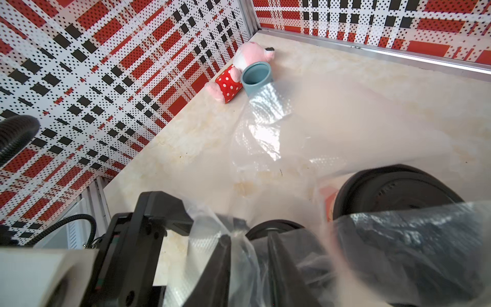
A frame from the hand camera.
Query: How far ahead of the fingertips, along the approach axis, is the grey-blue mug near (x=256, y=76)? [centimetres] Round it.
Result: 41 cm
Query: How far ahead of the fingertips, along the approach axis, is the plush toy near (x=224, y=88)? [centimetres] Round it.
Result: 41 cm
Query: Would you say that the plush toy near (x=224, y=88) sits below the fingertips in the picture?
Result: No
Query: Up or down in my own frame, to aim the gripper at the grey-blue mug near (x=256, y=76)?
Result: Up
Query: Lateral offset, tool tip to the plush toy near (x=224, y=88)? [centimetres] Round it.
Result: Left by 6 cm
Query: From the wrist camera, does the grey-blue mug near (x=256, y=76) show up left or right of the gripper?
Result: Right
